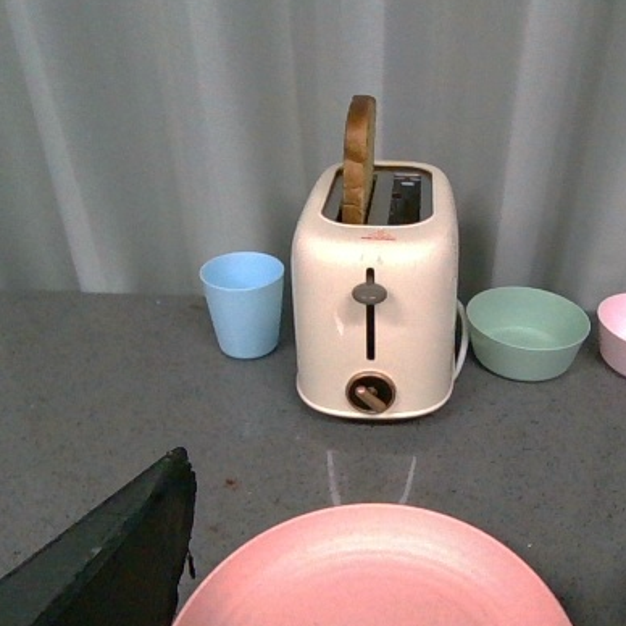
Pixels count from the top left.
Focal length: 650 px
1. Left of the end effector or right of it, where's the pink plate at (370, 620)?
left
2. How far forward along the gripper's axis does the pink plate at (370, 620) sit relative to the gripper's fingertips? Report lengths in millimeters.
175
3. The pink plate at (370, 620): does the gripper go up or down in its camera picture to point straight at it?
down
